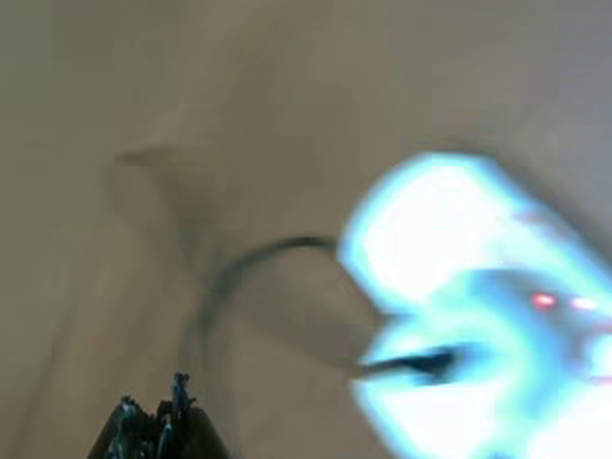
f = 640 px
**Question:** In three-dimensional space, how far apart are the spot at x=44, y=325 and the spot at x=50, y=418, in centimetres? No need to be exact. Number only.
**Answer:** 11

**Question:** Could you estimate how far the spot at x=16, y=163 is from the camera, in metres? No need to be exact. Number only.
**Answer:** 0.49

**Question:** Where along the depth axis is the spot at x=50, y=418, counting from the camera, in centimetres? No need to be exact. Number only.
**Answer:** 68

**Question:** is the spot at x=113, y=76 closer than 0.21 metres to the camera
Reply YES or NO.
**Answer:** NO

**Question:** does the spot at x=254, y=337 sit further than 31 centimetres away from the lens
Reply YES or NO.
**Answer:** YES

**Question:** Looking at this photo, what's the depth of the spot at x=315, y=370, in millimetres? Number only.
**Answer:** 384

